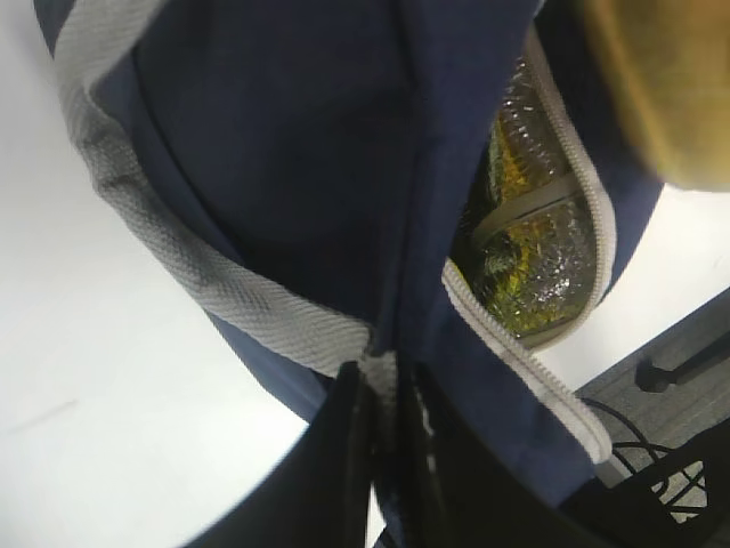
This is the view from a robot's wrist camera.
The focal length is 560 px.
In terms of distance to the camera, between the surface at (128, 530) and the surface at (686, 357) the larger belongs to the surface at (686, 357).
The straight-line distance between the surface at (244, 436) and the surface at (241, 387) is 3 centimetres.
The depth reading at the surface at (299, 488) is 7 centimetres.
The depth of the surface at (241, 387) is 29 centimetres.
